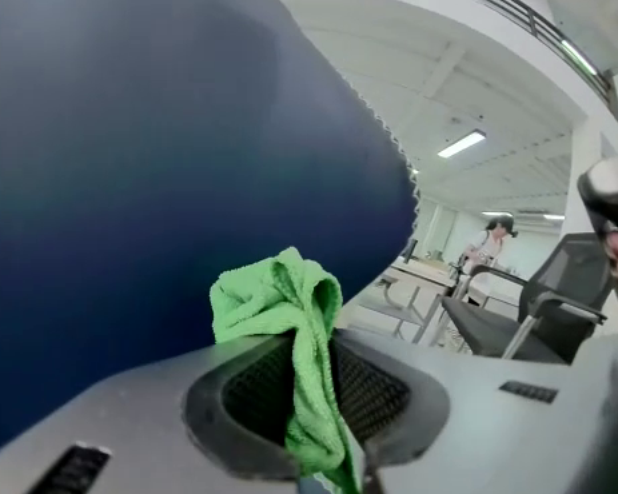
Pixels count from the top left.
Input: What's the depth to the point at <462, 174>? Measure in centimeters.
Output: 392 cm.
Input: Estimate how far from the lens the point at <386, 303> is. Measure in centimeters.
Output: 145 cm.
Input: Give me the depth of the point at <442, 226>. Measure in centimeters.
Output: 473 cm.
Input: How far does the camera sit from the point at <455, 168>? Measure in centimeters.
Output: 383 cm.
Input: Is it the case that the point at <473, 152> is closer to the camera than the point at <429, 86>?
Output: No.
Input: Find the depth of the point at <430, 136>. Measure in centimeters.
Output: 306 cm.
